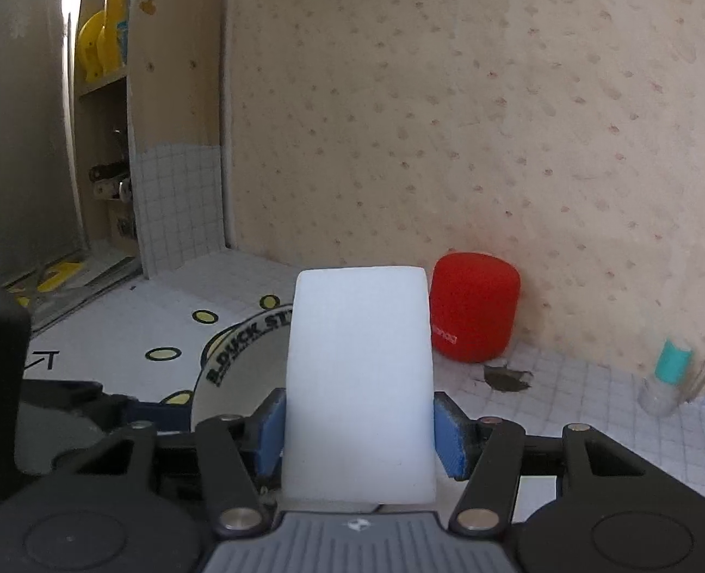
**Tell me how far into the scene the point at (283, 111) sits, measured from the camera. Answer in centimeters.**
43.0

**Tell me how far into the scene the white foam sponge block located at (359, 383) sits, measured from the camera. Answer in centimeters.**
13.3

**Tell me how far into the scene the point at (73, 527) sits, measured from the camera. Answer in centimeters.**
4.3

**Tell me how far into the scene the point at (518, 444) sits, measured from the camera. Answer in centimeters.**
7.9

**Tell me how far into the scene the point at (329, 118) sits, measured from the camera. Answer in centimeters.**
40.2

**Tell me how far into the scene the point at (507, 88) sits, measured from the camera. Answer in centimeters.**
29.5

